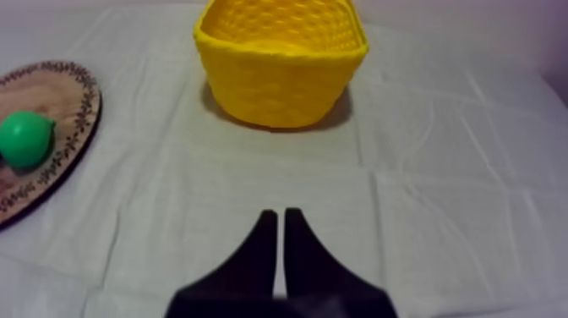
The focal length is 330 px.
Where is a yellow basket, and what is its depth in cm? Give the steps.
Pixel: (279, 90)
Edges: (203, 63), (359, 63)
Span in pixels = 359 - 203 = 156 px
Real span ≈ 15.4 cm
Distance from the camera = focal length * real span / span in pixels = 330 * 15.4 / 156 = 32.6 cm
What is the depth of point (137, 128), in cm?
34.2
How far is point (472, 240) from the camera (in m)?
0.306
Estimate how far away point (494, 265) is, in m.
0.288
